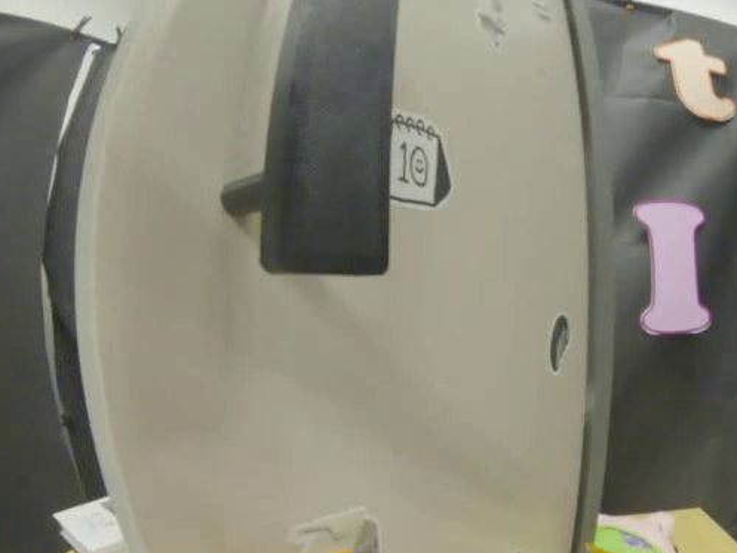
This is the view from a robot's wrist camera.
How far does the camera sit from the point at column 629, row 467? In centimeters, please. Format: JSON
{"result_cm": 85.4}
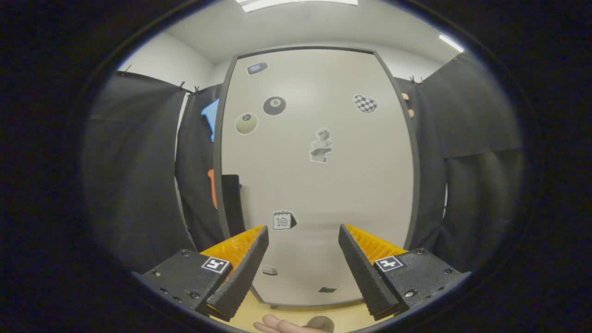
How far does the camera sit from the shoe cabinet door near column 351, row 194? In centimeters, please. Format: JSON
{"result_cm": 24.6}
